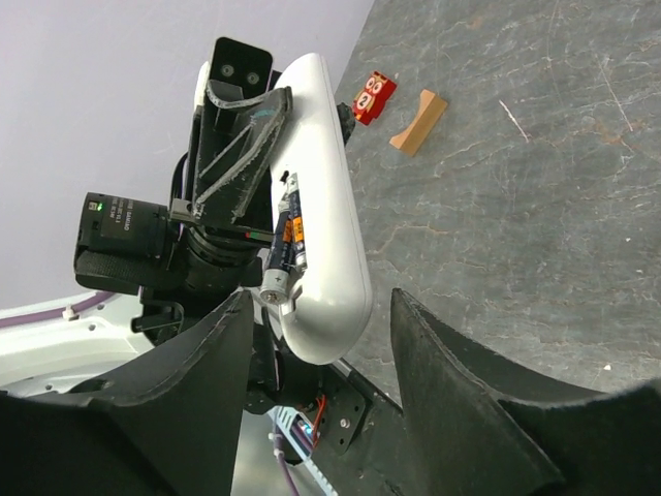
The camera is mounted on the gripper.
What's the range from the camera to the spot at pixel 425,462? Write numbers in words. Ten centimetres.
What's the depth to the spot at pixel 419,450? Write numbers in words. Ten centimetres.
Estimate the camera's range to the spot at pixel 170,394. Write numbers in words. Seven centimetres.
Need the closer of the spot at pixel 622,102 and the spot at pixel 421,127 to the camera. The spot at pixel 622,102.
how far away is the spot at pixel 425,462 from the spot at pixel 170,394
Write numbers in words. Six centimetres.
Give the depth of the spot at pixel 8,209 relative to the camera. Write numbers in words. Sixty centimetres.
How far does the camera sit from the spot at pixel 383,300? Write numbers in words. Fifty-two centimetres.
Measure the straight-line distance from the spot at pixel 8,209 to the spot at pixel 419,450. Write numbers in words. Sixty-eight centimetres.
